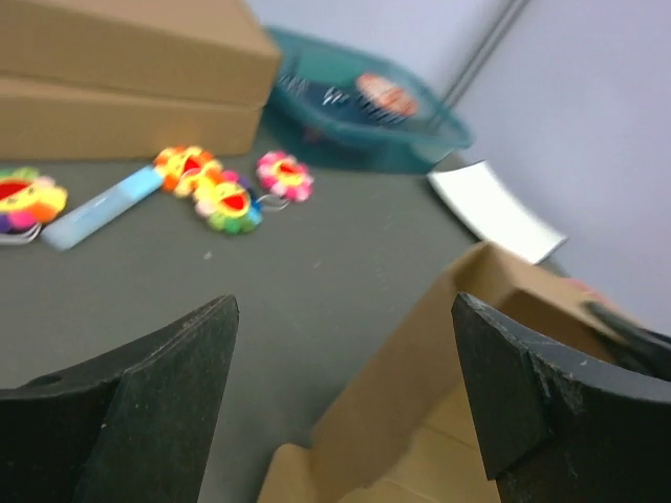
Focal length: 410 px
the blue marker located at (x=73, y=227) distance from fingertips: 27 cm
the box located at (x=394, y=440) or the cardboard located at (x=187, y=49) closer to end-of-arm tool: The box
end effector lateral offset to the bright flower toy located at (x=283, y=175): Left by 7 cm
